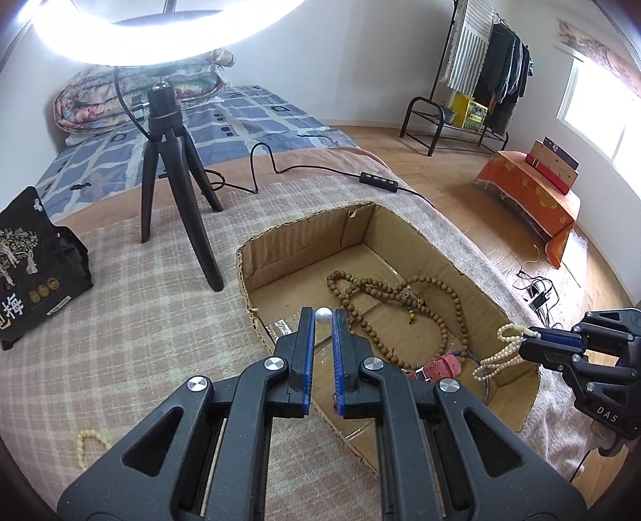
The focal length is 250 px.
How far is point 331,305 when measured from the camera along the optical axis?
0.764 ft

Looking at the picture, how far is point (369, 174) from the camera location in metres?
0.419

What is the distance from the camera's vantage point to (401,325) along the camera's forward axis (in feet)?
0.756

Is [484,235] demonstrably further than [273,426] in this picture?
Yes

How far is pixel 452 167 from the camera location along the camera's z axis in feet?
4.982

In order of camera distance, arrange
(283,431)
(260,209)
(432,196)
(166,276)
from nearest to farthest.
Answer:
1. (283,431)
2. (166,276)
3. (260,209)
4. (432,196)

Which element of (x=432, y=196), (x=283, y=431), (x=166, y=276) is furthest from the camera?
(x=432, y=196)

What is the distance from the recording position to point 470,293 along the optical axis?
20.7 cm

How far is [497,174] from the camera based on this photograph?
1203 mm

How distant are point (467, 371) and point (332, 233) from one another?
0.671 ft

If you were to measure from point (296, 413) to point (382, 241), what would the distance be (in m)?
0.234

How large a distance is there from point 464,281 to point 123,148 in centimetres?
80.2

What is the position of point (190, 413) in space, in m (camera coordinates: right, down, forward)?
(-0.037, 0.045, 0.052)

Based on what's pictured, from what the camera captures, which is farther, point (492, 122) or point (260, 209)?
point (492, 122)

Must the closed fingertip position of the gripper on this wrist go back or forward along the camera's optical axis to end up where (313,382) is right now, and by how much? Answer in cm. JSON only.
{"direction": "forward", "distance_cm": 5.2}

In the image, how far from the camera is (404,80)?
157.2 cm

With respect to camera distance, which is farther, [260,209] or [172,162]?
[260,209]

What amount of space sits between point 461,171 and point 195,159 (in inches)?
69.82

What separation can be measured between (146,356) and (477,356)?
32.6cm

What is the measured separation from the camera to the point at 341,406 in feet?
0.222

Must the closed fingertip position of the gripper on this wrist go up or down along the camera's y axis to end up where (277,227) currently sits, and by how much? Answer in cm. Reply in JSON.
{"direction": "up", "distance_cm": 5.7}

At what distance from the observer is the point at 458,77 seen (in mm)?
1265

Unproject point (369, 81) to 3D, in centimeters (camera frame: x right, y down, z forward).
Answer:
(35.7, -127.4, 149.4)

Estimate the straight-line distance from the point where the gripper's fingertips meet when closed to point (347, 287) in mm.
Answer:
122

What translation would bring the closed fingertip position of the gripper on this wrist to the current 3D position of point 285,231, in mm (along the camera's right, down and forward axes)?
(-31, -54, 88)

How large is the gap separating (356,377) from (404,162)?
1.506 meters

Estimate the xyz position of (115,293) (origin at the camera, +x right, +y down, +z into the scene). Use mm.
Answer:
(-229, 45, 202)
